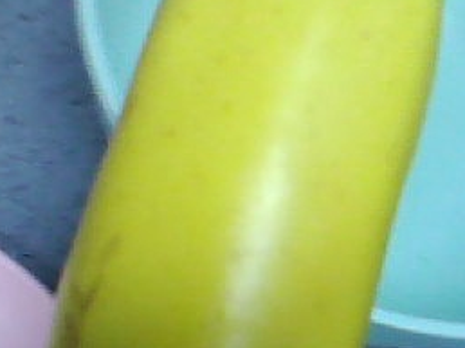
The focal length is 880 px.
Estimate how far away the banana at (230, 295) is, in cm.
10.4
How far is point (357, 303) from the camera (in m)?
0.104
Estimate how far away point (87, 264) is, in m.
0.101
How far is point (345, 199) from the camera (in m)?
0.100
